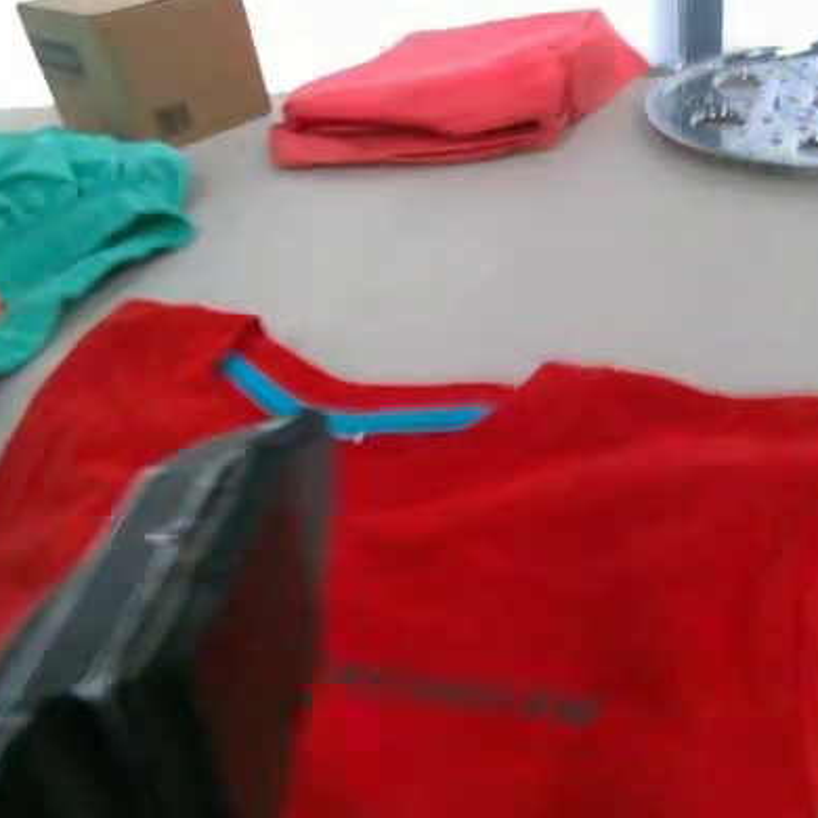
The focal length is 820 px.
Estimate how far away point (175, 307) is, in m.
0.296
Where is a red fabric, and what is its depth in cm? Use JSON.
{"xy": [483, 91], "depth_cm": 44.1}
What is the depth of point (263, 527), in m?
0.071
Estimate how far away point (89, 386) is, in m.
0.264
